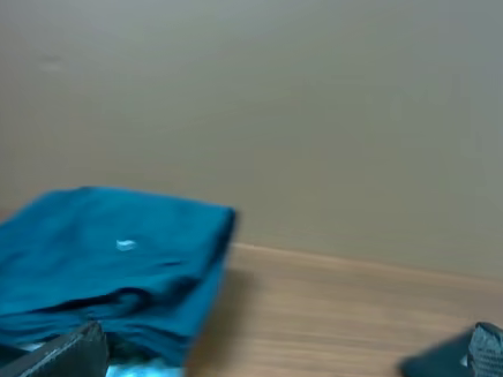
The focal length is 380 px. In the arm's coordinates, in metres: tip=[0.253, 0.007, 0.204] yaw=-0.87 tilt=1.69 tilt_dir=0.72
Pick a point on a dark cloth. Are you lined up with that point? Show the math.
Dark cloth: at (107, 255)
Spot straight below the gripper: below the image
Offset right in the image ≈ -0.173 m
Offset up in the image ≈ 0.282 m
Image right, in the arm's axes = (cos(yaw), sin(yaw)) = (cos(-0.87), sin(-0.87)) = (0.645, -0.764)
Image up, in the arm's axes = (-sin(yaw), cos(yaw)) = (0.764, 0.645)
Move = offset right * image right + offset up * image up = -0.173 * (0.645, -0.764) + 0.282 * (0.764, 0.645) = (0.104, 0.314) m
Target = tip + move = (0.253, 0.007) + (0.104, 0.314) = (0.357, 0.321) m
Distance to move = sqrt(0.104^2 + 0.314^2) = 0.331 m
Lined up (within 0.02 m)? 0.331 >= 0.02, so no
